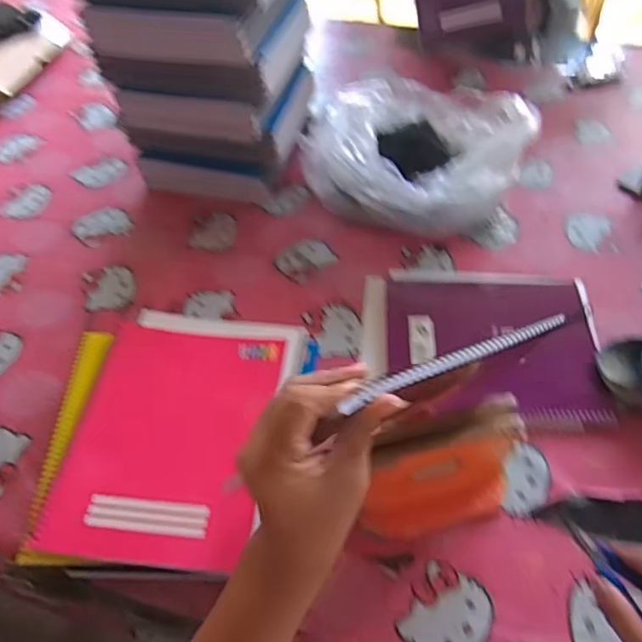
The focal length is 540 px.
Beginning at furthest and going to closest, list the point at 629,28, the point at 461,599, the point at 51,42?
the point at 629,28, the point at 51,42, the point at 461,599

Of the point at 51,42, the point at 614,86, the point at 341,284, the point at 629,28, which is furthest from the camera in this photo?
the point at 629,28

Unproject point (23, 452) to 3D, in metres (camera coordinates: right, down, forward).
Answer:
(-0.327, 0.144, 0.599)

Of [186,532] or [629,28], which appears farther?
[629,28]

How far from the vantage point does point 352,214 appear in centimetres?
80.8

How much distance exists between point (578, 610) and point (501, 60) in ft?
3.23

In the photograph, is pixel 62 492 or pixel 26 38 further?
pixel 26 38

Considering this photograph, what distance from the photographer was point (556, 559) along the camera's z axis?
50.3 centimetres

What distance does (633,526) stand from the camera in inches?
20.62

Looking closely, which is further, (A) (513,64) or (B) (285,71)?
(A) (513,64)

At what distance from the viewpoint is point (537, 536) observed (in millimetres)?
518

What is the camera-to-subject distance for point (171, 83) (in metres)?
0.71

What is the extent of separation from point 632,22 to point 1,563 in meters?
2.07

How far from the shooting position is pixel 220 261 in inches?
30.16

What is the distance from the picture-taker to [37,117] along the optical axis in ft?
3.34

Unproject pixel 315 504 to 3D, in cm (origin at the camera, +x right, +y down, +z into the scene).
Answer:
(-0.3, 9.8, 29.0)

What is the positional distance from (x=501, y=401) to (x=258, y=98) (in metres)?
0.49

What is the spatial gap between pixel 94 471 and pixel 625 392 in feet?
1.86

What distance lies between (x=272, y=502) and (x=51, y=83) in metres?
1.11

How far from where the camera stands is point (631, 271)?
0.72m

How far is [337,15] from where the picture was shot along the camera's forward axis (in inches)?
77.43

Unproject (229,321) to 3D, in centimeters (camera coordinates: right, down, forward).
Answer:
(-11.7, 0.0, 68.6)

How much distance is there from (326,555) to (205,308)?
45.8 centimetres
